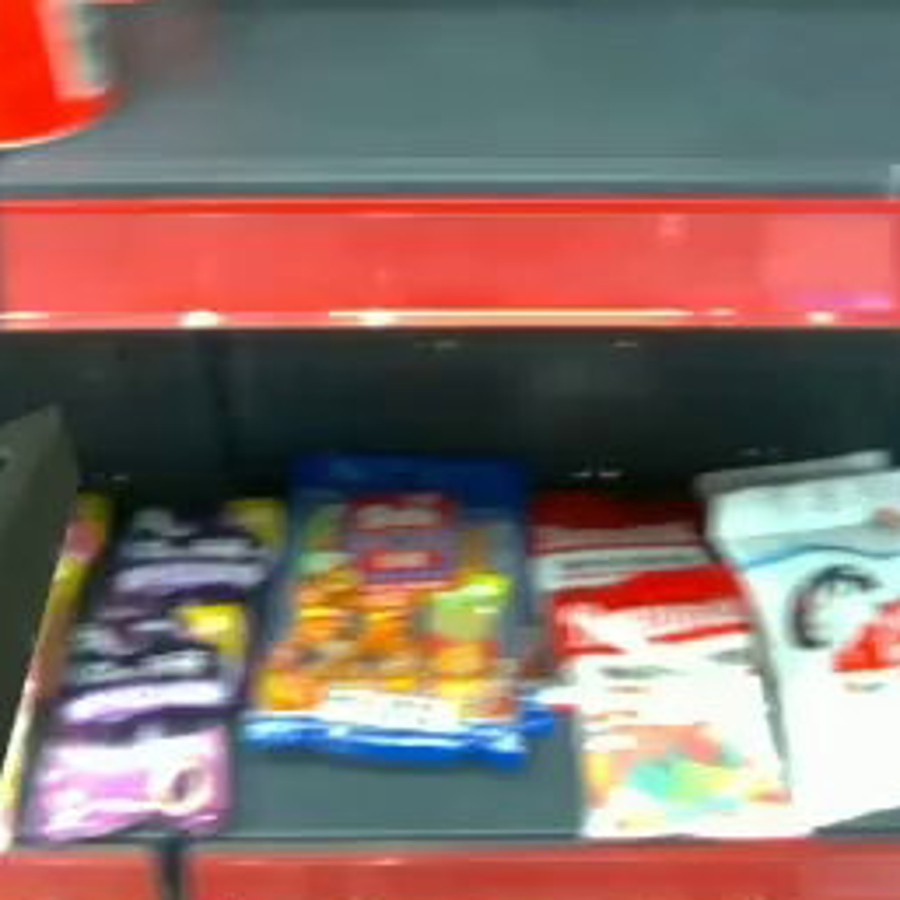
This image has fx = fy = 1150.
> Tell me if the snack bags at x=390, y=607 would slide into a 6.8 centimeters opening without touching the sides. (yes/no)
no
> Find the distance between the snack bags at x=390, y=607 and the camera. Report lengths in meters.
0.727 meters
